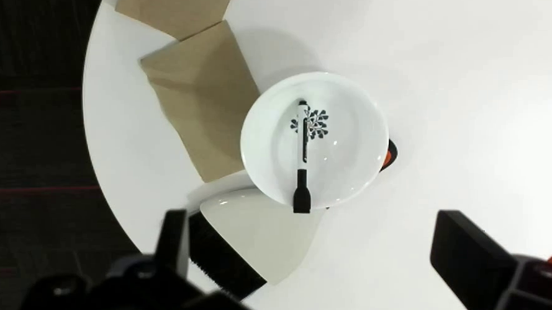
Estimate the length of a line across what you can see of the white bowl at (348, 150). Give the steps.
Actual size ≈ 14.0 cm
Edges: (260, 189), (365, 92)
Apparent size = √((365 − 260)² + (189 − 92)²) = 143 px
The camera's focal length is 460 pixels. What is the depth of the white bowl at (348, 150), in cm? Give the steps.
Distance from the camera = focal length × actual size ÷ apparent size = 460 × 14.0 ÷ 143 = 45.0 cm
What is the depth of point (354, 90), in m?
0.43
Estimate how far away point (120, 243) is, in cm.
149.1
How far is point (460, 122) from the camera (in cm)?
49.5
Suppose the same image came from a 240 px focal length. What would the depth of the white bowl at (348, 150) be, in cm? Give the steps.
Distance from the camera = focal length × actual size ÷ apparent size = 240 × 14.0 ÷ 143 = 23.5 cm
